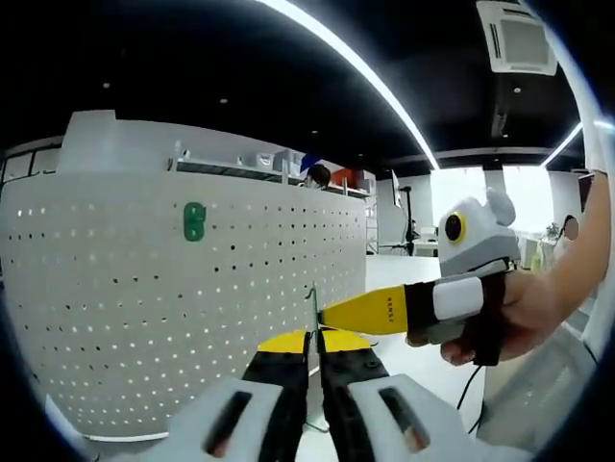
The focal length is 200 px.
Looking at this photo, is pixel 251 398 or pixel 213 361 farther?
pixel 213 361

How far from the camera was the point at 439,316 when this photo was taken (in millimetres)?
89

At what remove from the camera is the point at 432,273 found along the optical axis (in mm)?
1097

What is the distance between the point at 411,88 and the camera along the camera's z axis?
6.851 ft

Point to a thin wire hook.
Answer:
(312, 300)

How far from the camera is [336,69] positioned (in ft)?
6.115

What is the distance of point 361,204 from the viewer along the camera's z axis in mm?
483

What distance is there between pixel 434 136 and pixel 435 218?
2.183m

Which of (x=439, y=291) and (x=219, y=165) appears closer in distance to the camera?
(x=439, y=291)

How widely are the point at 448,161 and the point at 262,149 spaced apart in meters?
4.583

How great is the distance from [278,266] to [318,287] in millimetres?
106

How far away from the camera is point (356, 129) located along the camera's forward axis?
11.061ft

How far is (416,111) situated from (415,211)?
2976 mm

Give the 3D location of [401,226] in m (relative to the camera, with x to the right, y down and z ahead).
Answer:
(2.397, -0.214, 4.961)

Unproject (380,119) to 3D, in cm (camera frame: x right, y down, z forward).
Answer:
(123.5, -201.7, 301.4)

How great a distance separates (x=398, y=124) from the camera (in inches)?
122.78

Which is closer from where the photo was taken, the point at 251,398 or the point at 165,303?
the point at 251,398

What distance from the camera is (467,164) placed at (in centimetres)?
391.2
